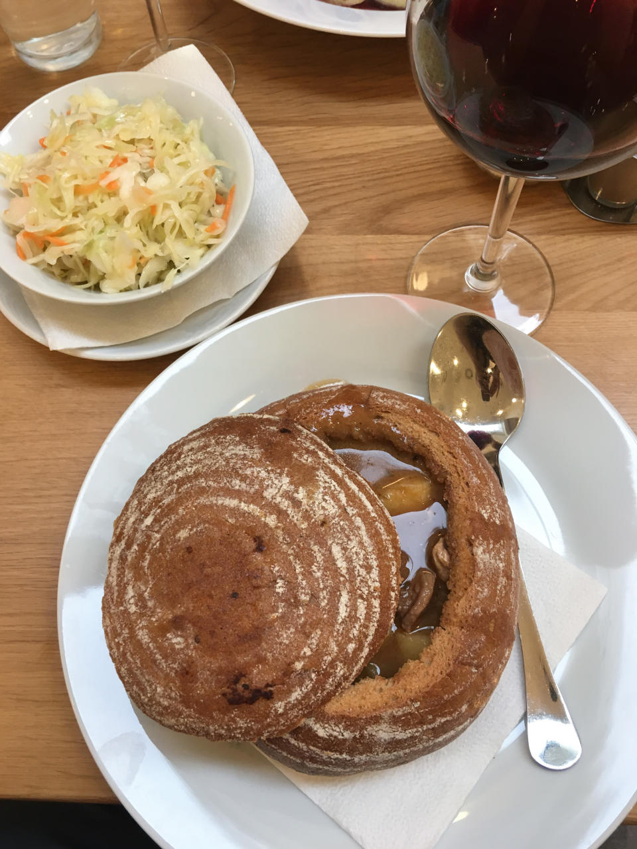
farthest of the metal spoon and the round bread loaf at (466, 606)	metal spoon
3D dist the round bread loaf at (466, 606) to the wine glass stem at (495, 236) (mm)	175
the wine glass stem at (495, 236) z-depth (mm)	424
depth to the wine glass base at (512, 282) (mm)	460
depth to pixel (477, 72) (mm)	323
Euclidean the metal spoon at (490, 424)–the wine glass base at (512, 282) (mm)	87
